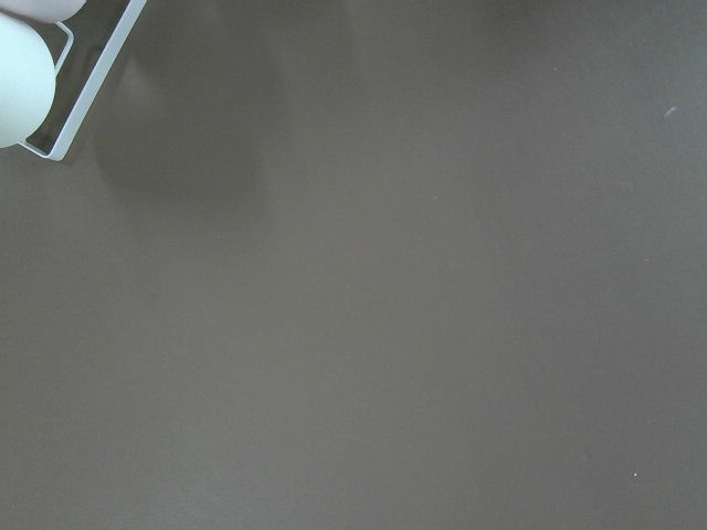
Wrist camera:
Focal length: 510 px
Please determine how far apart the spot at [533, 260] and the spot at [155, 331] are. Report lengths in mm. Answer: 272 mm
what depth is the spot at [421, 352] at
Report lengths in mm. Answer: 360 mm
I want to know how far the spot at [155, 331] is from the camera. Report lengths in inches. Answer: 14.6 in
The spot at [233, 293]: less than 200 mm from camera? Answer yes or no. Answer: No
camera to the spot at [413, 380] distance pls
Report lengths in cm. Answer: 36.1 cm
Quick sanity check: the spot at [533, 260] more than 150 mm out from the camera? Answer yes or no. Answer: Yes
